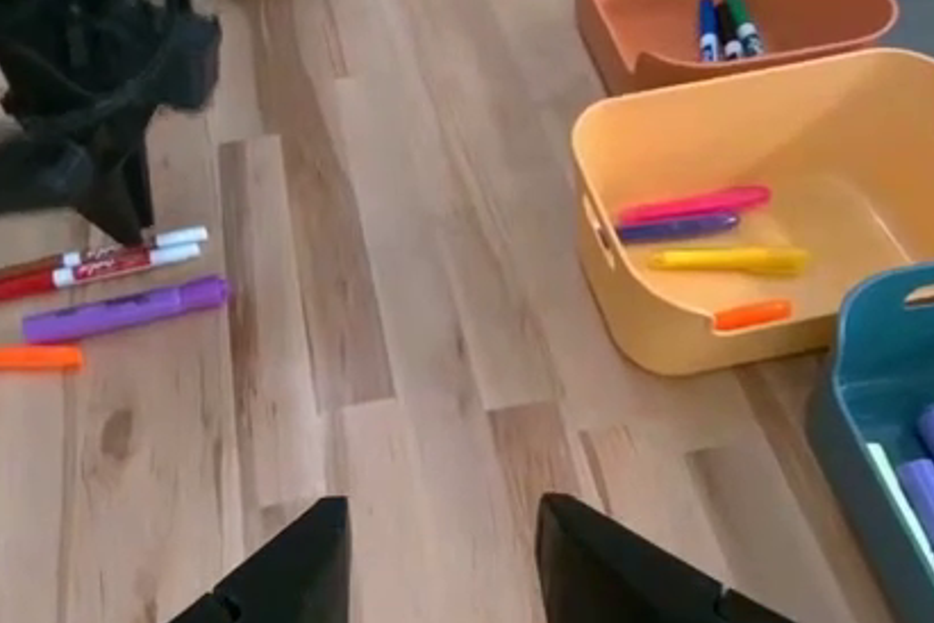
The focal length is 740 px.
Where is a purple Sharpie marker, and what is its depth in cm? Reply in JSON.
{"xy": [62, 326], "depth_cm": 42.8}
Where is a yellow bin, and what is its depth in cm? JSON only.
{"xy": [905, 178], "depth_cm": 40.8}
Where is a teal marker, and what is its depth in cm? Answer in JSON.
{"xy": [748, 35], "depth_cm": 50.6}
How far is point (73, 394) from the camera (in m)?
0.419
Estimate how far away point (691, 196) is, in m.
0.442
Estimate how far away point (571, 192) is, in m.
0.466
